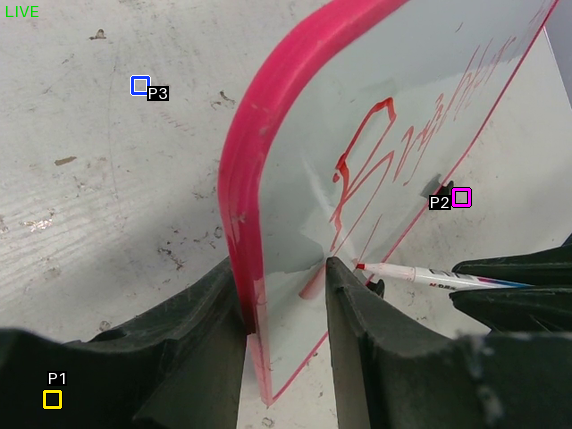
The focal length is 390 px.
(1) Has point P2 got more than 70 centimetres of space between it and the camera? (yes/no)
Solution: No.
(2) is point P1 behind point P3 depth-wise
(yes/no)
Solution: No.
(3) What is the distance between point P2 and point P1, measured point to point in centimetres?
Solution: Point P2 and point P1 are 47.3 centimetres apart.
